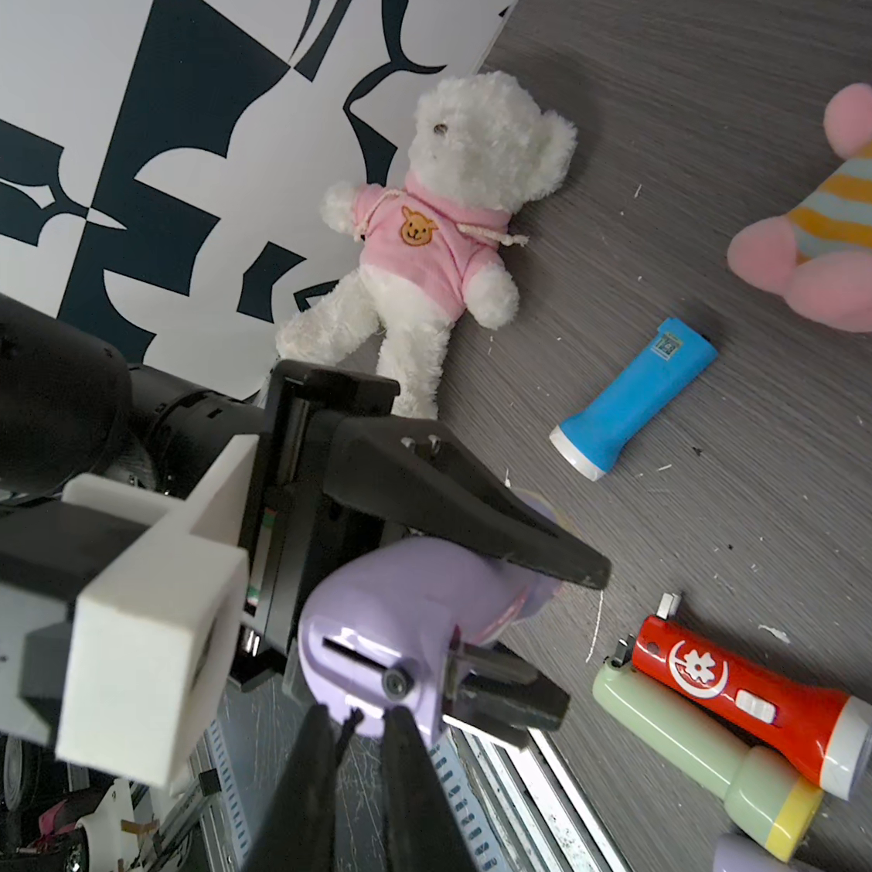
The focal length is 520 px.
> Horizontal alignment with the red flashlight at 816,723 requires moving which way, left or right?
Right for the red flashlight at 816,723.
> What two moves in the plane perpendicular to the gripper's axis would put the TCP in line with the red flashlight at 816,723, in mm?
Go 233 millimeters right and 160 millimeters down.
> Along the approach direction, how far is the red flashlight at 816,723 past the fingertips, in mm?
Around 119 millimeters forward.
